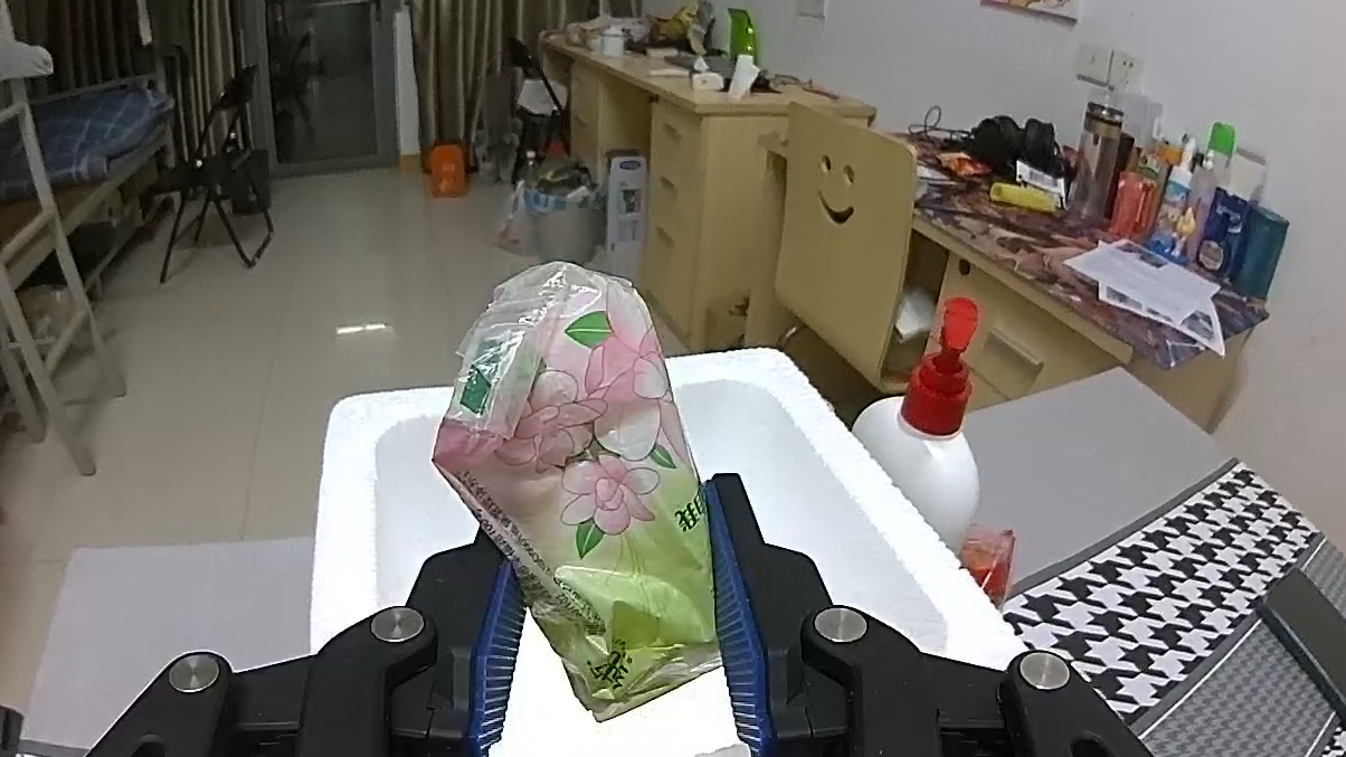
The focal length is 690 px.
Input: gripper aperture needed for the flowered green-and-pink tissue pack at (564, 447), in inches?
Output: approx. 1.3 inches
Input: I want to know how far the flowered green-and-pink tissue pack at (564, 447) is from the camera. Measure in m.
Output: approx. 0.101 meters
